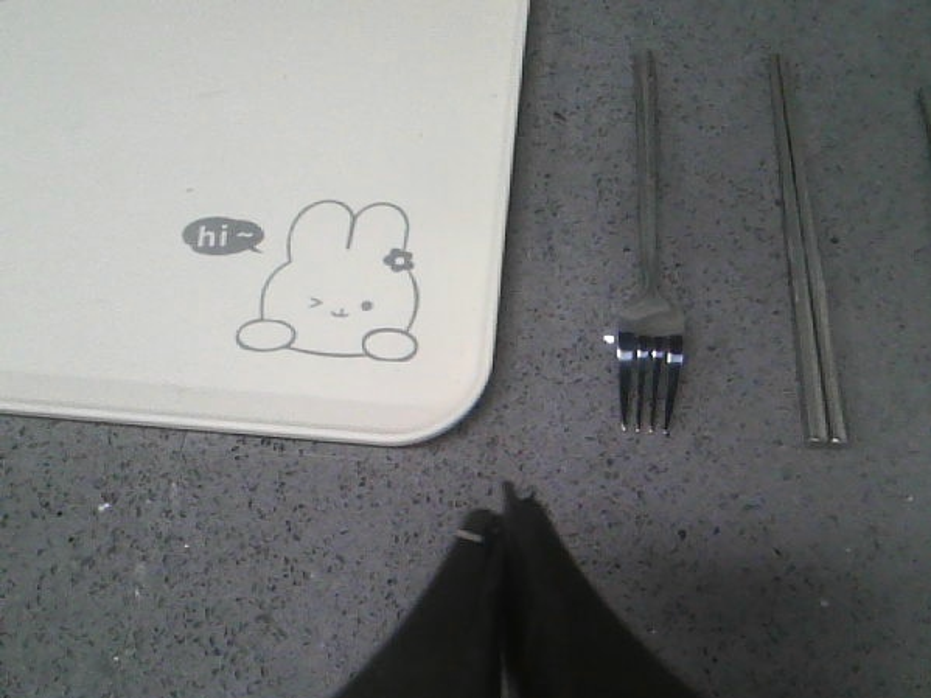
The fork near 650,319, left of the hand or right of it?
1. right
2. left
1.
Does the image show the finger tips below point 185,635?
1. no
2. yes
1.
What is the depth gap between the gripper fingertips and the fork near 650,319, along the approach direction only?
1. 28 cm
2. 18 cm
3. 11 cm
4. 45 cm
2.
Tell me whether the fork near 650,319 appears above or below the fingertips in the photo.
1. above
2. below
1.
